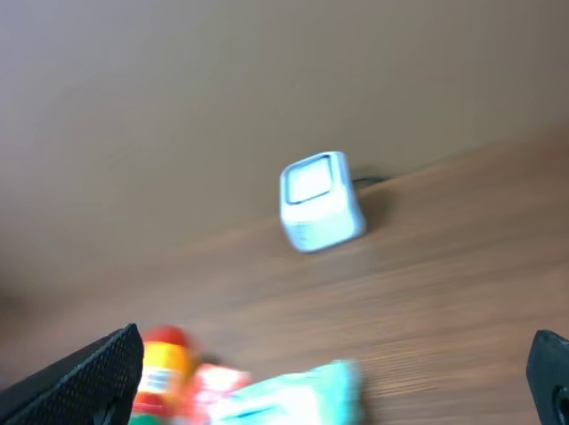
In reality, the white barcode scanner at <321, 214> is 10.1 centimeters wide.
